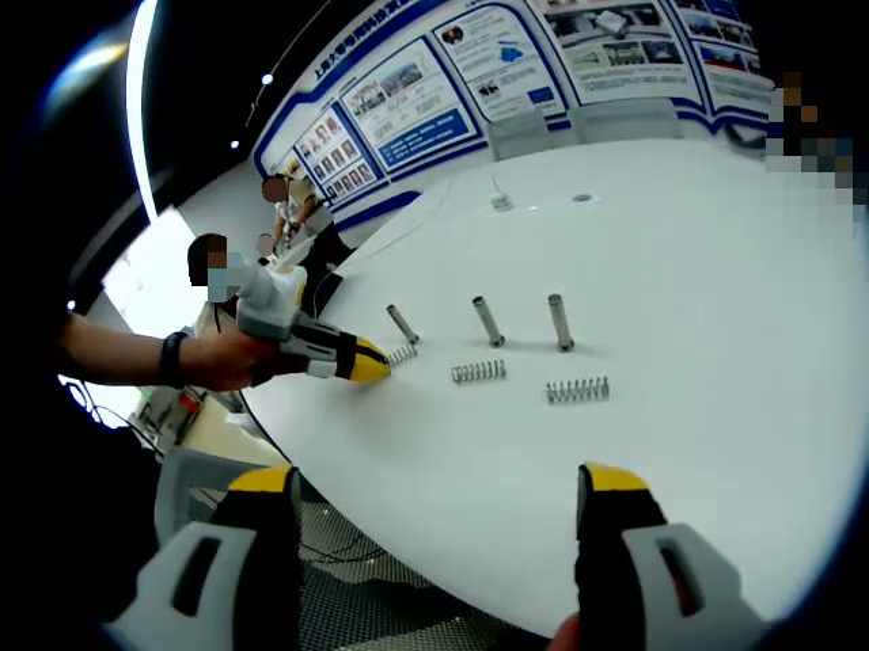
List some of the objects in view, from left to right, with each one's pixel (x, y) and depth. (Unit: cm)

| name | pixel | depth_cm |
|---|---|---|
| information poster board | [337, 164] | 274.7 |
| metal spring | [405, 353] | 35.6 |
| information poster board | [408, 109] | 191.6 |
| metal spring | [494, 369] | 26.9 |
| metal rod | [496, 339] | 28.9 |
| gray chair | [528, 133] | 152.8 |
| metal rod | [565, 341] | 24.0 |
| metal spring | [598, 388] | 19.9 |

